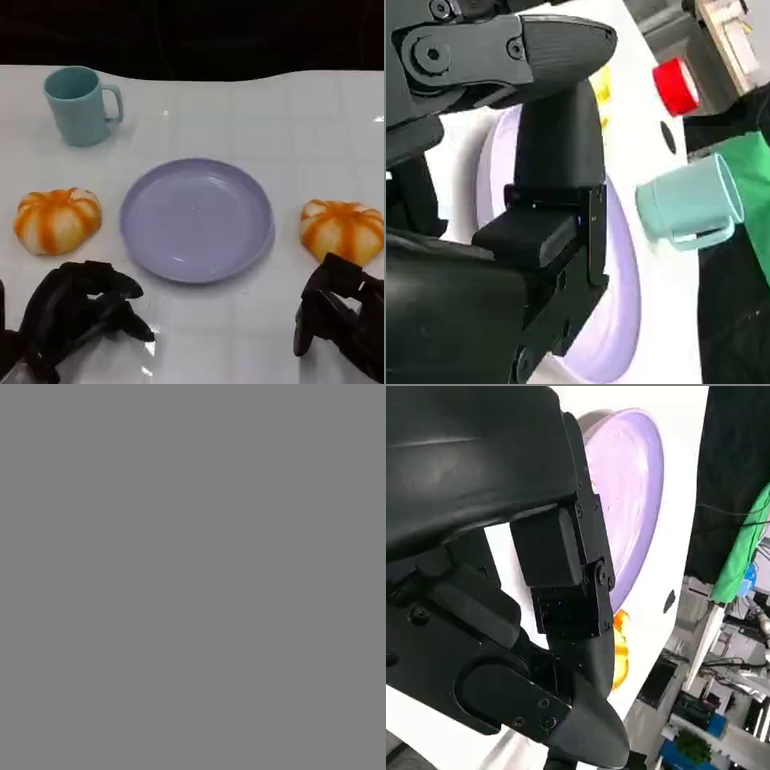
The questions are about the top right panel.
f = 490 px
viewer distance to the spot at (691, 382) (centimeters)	52.1
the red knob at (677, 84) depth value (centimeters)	79.8
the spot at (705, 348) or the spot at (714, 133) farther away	spot at (714, 133)
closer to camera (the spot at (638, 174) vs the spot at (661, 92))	spot at (638, 174)
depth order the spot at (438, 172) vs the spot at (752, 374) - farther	spot at (752, 374)
